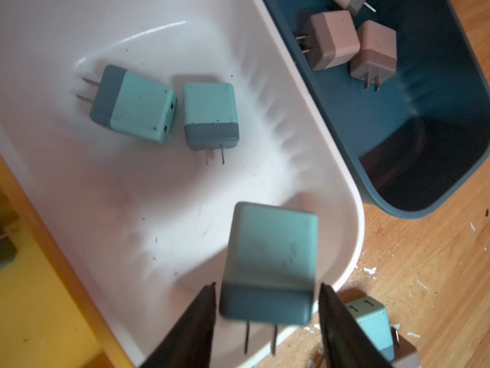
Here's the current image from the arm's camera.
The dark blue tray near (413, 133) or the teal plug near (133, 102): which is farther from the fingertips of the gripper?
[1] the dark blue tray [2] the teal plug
1
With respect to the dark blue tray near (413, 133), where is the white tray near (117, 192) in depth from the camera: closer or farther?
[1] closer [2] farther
1
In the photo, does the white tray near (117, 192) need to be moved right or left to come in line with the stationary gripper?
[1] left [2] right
2
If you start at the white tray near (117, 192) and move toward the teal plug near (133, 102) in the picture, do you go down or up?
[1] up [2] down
1
